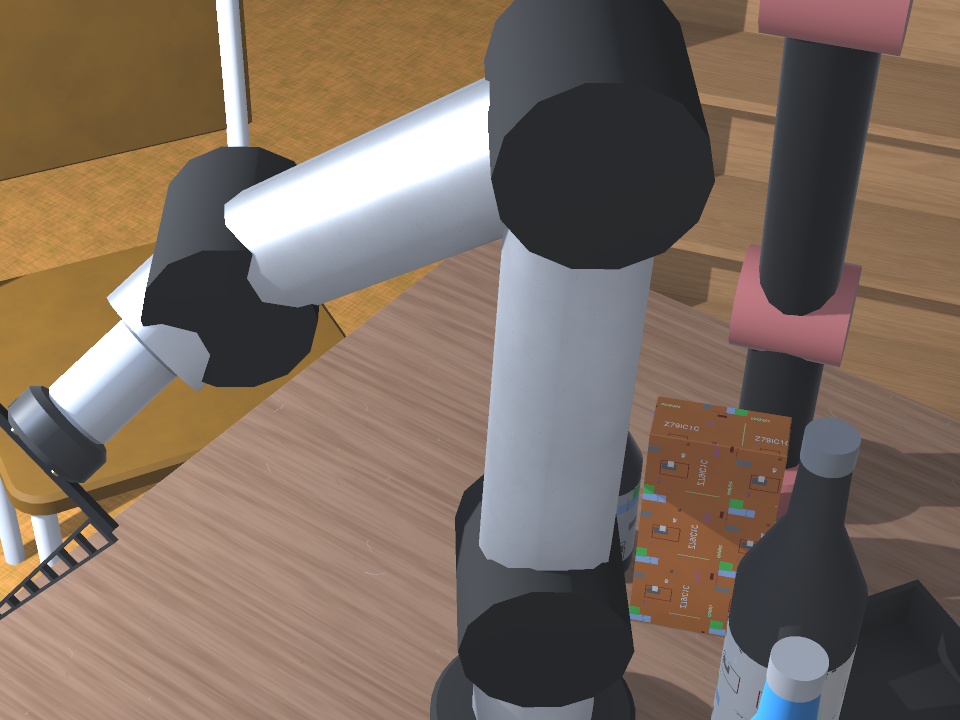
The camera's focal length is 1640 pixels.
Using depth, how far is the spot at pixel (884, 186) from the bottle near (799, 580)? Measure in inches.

I get 55.9 inches.

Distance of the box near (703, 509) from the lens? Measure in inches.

Somewhere near 43.0 inches.

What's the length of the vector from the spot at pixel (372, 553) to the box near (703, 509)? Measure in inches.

I get 10.5 inches.

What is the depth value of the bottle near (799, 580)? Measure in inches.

Maybe 36.0 inches.

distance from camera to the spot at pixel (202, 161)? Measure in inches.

About 39.5 inches from the camera.

